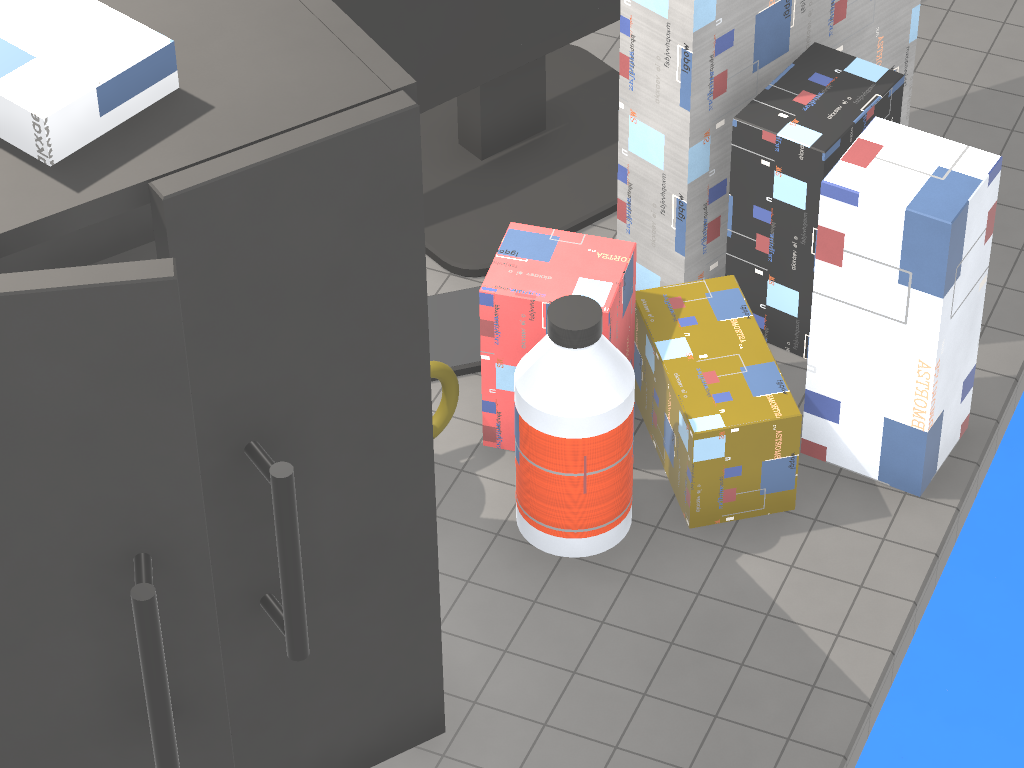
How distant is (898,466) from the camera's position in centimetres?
160.9

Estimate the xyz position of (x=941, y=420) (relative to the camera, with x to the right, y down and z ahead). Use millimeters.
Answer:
(246, 21, 1600)

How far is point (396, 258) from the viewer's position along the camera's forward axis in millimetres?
1258

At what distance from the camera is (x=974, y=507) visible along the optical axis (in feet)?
8.726

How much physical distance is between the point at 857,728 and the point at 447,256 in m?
0.451

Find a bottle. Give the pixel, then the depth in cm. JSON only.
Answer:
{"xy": [574, 435], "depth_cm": 152.1}

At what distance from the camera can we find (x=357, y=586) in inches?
54.09

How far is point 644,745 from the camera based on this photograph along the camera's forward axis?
1.476 metres

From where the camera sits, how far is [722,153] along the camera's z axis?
1.680m

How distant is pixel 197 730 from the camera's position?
1.301 m

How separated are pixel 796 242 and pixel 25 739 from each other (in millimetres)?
592

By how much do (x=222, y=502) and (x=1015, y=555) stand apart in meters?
1.458

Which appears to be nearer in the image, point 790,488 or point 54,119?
point 54,119

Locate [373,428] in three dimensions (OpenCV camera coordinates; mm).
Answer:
(-65, 21, 1315)

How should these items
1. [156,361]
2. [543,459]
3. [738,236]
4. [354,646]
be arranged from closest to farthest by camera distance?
[156,361], [354,646], [543,459], [738,236]

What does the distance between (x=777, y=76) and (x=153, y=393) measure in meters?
0.634

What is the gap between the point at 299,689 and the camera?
139.5 centimetres

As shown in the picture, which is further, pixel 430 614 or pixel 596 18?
pixel 596 18
